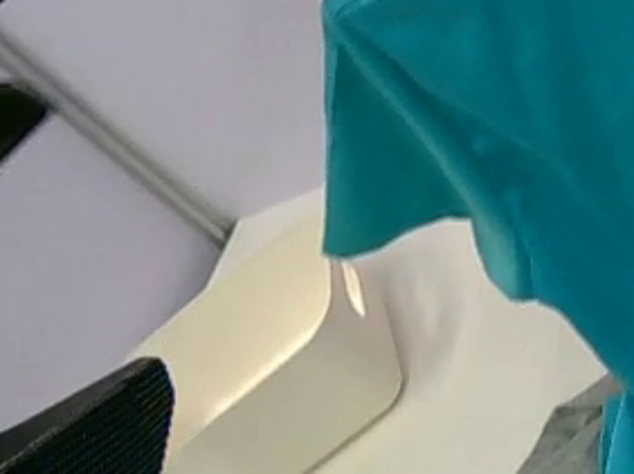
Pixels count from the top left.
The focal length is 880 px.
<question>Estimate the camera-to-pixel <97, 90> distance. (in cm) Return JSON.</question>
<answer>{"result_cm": 116.4}</answer>
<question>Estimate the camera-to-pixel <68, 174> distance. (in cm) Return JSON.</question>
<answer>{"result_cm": 117.4}</answer>
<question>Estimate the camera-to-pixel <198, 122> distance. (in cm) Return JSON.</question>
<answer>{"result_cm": 115.5}</answer>
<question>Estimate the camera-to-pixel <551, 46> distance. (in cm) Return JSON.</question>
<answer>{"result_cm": 28.1}</answer>
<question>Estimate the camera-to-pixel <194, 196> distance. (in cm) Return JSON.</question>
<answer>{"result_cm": 127.5}</answer>
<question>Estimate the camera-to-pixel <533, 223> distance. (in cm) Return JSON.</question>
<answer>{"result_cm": 36.5}</answer>
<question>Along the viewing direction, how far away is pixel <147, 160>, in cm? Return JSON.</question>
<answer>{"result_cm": 123.9}</answer>
